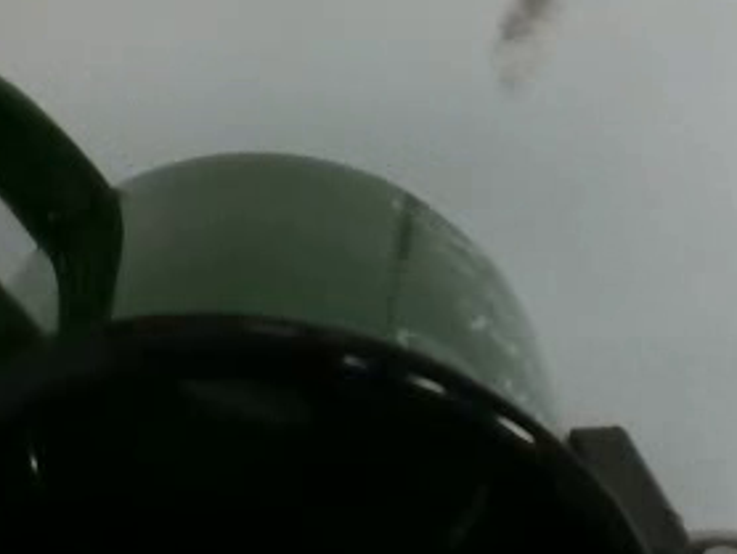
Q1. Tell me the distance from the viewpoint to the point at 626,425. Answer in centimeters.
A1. 27.7

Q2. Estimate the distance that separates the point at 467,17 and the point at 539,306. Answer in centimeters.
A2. 5.1

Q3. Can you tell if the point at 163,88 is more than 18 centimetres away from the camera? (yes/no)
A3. yes

